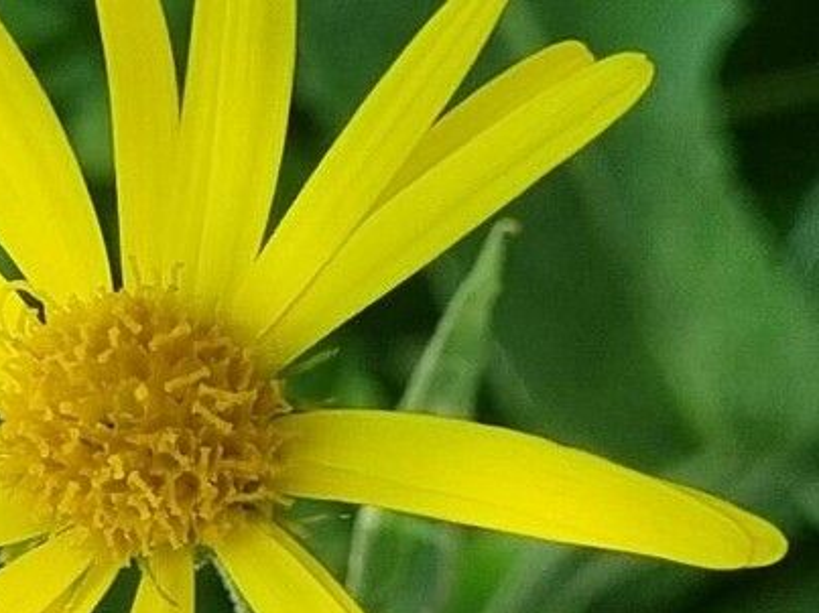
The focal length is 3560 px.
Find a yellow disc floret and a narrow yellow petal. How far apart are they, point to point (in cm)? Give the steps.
Yellow disc floret: at (137, 423), depth ≈ 13.3 cm
Narrow yellow petal: at (515, 488), depth ≈ 12.5 cm
Offset in the image plane ≈ 1.4 cm
Depth offset = 13.3 - 12.5 = 0.8 cm
Distance = sqrt(offset in the image plane^2 + depth offset^2) = sqrt(1.4^2 + 0.8^2) = 1.6 cm
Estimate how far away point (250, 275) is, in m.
0.134
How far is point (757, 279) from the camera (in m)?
0.169
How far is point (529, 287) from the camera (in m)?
0.175
